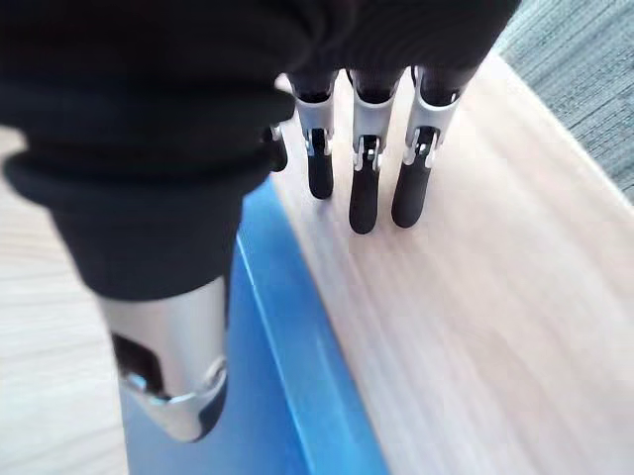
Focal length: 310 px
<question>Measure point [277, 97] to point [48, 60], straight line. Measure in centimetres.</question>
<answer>3.5 centimetres.</answer>
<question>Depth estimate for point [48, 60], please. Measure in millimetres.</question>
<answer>40 millimetres.</answer>
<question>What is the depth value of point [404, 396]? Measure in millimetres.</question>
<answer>131 millimetres.</answer>
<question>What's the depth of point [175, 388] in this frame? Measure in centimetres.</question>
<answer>8.4 centimetres.</answer>
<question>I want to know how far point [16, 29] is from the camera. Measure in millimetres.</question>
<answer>38 millimetres.</answer>
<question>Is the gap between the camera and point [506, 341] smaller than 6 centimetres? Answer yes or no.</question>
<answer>No.</answer>
